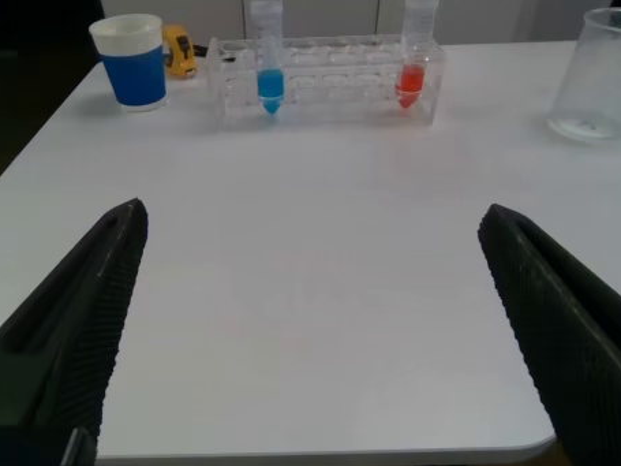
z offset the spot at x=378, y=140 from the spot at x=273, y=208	8.8 cm
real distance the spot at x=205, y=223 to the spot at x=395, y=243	14.7 cm
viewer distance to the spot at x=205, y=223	34.7 cm
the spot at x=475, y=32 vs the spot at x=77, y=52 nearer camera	the spot at x=475, y=32
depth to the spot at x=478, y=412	23.5 cm
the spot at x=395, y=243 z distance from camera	33.2 cm
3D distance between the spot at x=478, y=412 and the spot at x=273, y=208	20.7 cm
